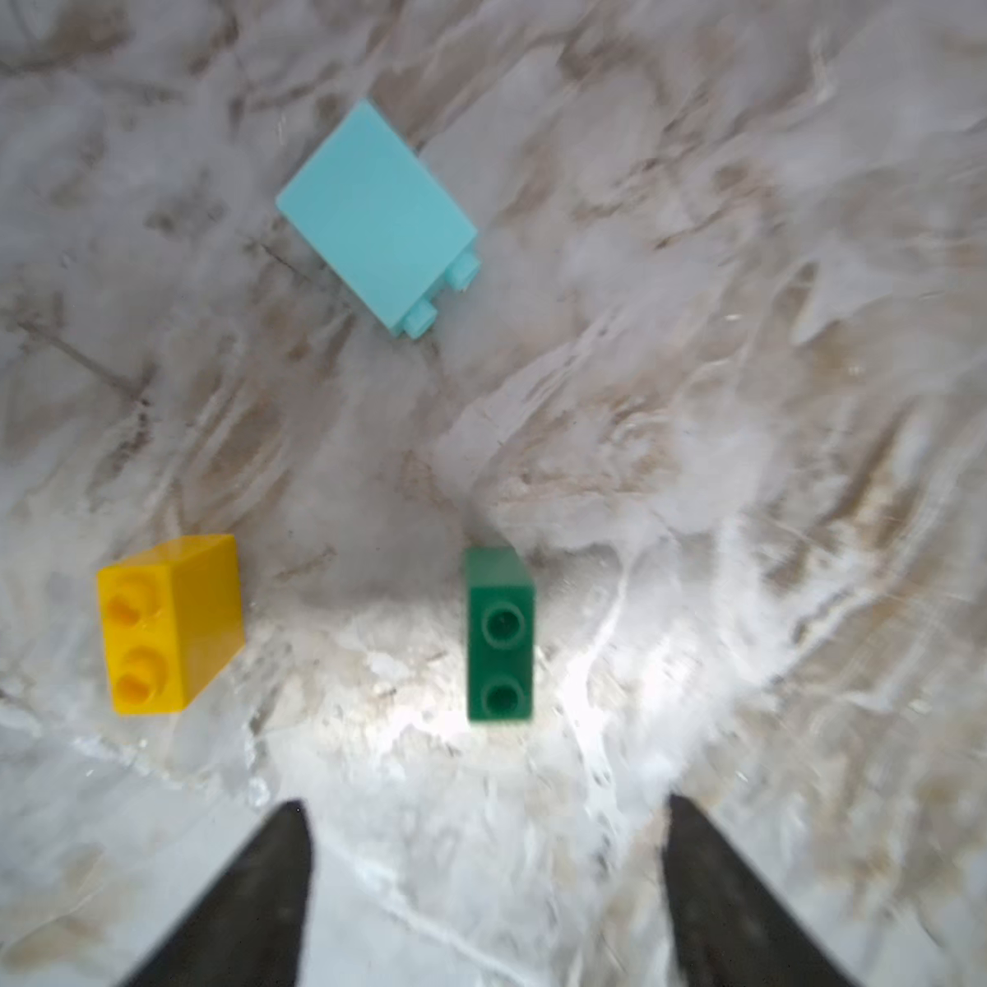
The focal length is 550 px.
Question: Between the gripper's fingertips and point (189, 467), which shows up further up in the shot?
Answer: point (189, 467)

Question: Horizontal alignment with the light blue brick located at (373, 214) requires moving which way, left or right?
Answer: left

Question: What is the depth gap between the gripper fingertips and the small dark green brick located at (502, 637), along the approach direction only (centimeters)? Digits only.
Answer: 4

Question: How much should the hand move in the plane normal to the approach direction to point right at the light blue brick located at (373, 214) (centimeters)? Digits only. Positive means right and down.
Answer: (-3, -9)

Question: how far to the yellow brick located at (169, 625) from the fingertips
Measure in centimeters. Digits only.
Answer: 8

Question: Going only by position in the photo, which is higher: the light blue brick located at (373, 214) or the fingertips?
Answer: the light blue brick located at (373, 214)

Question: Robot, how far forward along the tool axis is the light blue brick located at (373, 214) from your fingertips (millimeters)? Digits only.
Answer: 93

